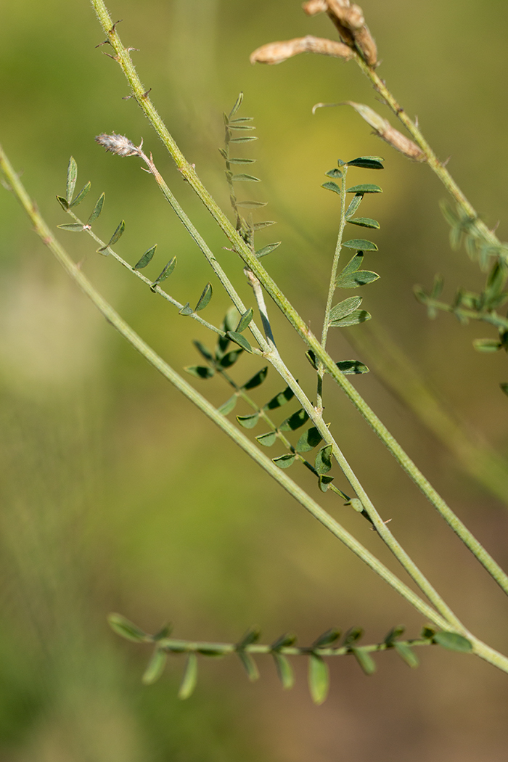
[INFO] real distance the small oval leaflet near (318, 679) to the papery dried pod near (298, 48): 106mm.
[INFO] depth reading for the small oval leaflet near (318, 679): 142mm.
